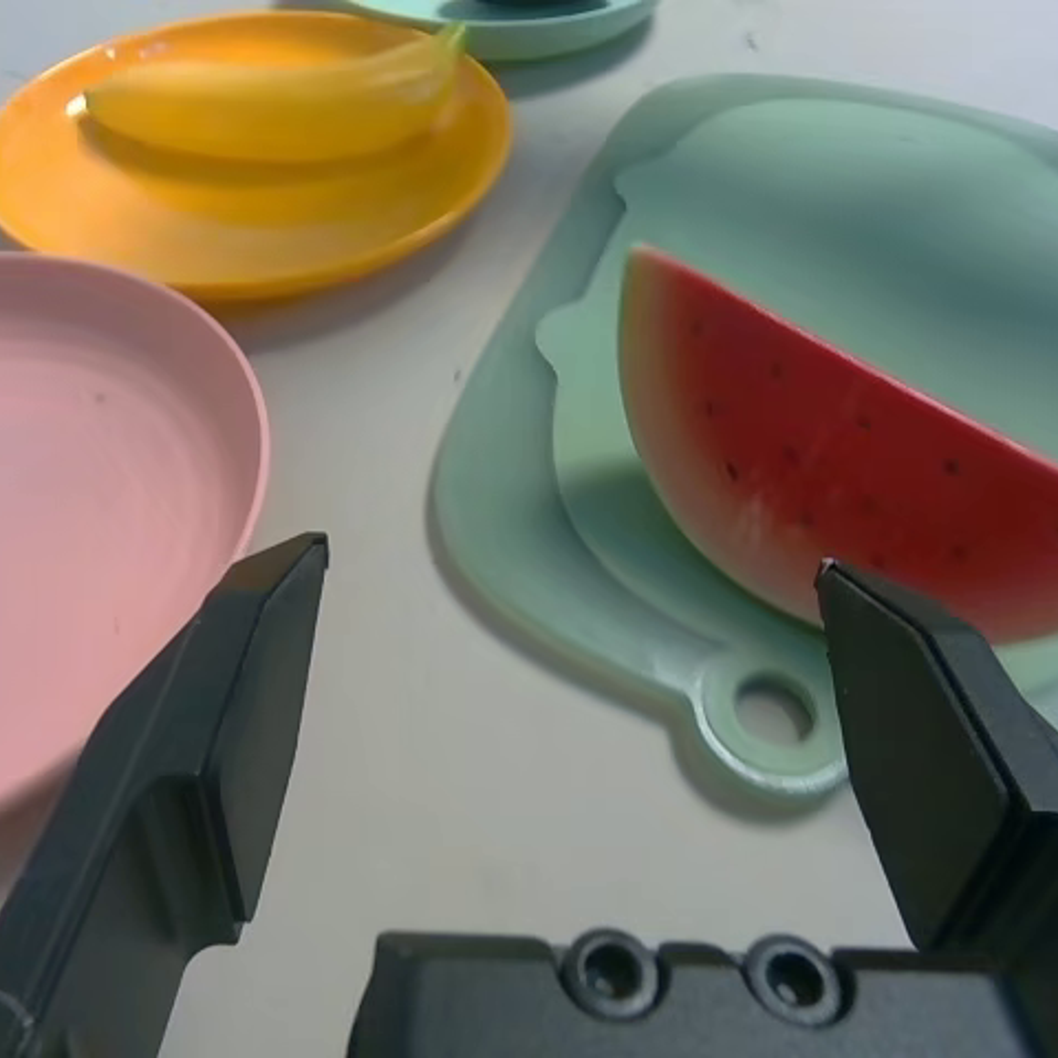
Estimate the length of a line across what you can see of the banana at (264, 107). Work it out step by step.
True size ≈ 13.8 cm
Edges: (104, 127), (452, 85)
Apparent size = √((452 - 104)² + (127 - 85)²) = 351 px
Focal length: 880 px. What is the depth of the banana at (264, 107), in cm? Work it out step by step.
Depth = focal length × true size / apparent size = 880 × 13.8 / 351 = 34.6 cm
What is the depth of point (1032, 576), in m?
0.166
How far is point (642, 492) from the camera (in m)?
0.230
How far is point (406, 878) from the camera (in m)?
0.175
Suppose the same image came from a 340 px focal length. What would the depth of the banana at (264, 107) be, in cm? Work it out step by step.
Depth = focal length × true size / apparent size = 340 × 13.8 / 351 = 13.4 cm
